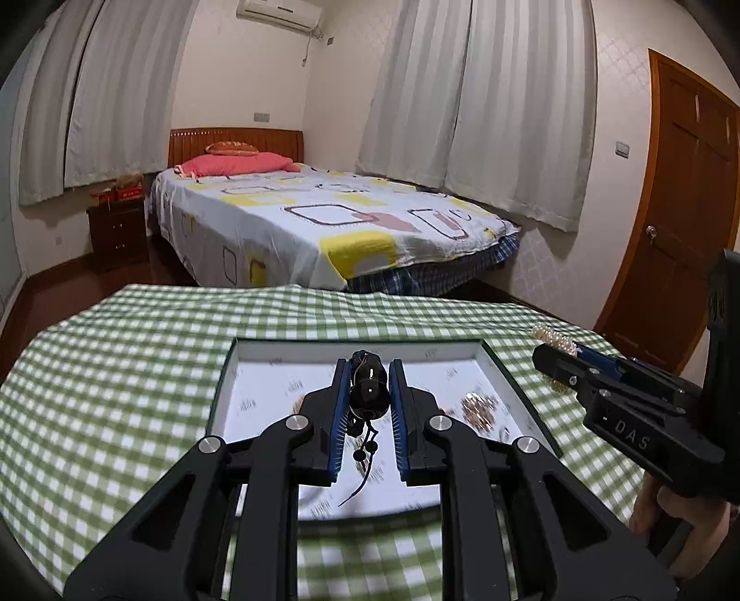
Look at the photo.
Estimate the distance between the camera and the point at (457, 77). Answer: 1.38 m.
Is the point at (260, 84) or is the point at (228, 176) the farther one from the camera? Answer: The point at (260, 84).
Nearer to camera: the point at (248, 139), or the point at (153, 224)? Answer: The point at (153, 224).
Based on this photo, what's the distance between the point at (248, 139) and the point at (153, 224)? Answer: 1.12 m.
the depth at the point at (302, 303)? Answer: 0.48 m.
